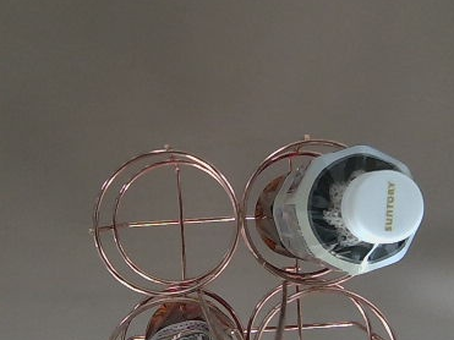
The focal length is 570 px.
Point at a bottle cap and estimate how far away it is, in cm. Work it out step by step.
Position in the image: (381, 199)
Endpoints: (342, 206), (422, 206)
Size in pixels = 422 − 342 = 80 px
Actual size ≈ 3.6 cm
Distance = focal length × actual size ÷ size in pixels = 570 × 3.6 ÷ 80 = 25.6 cm
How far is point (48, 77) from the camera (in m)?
0.513
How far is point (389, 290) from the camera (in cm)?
59.1
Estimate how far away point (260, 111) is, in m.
0.546
